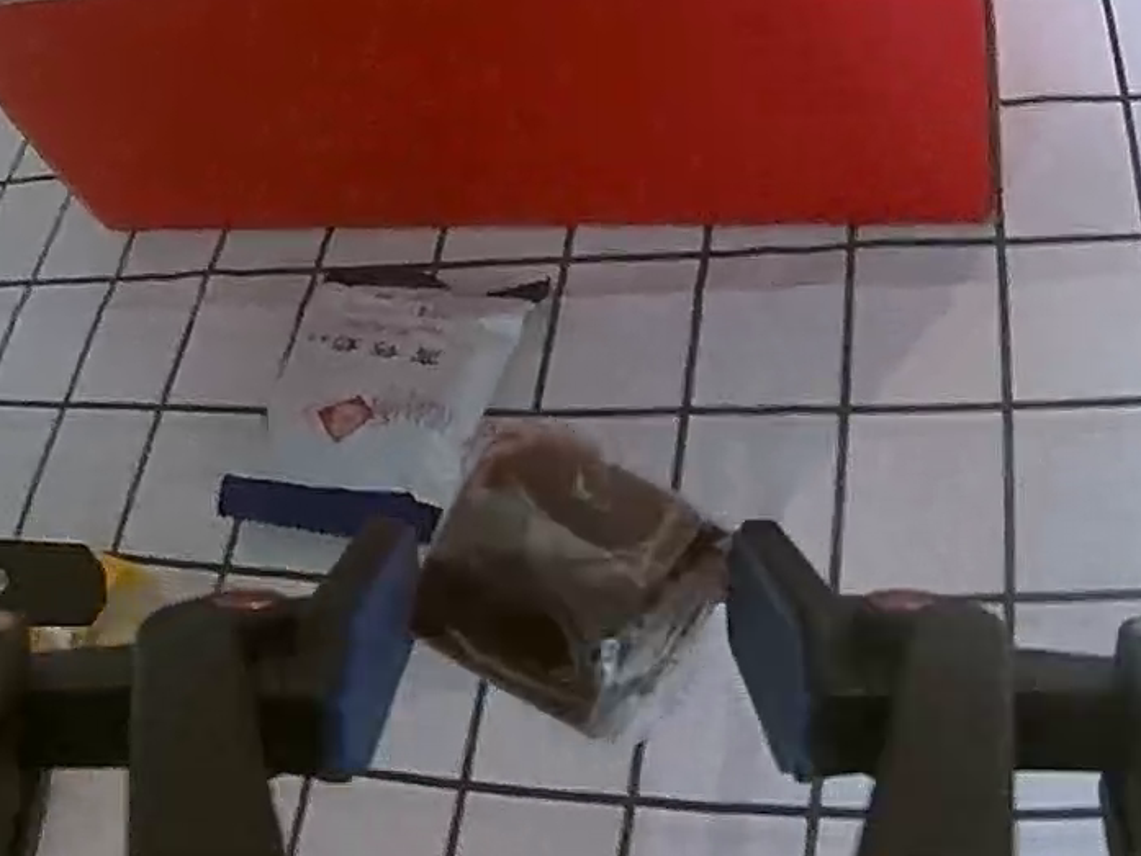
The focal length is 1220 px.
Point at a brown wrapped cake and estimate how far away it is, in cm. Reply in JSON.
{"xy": [570, 594], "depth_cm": 13.4}
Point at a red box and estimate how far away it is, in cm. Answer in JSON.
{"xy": [534, 112], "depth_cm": 29.1}
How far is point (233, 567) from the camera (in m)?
0.300
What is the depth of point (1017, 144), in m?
0.312
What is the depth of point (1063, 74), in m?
0.322
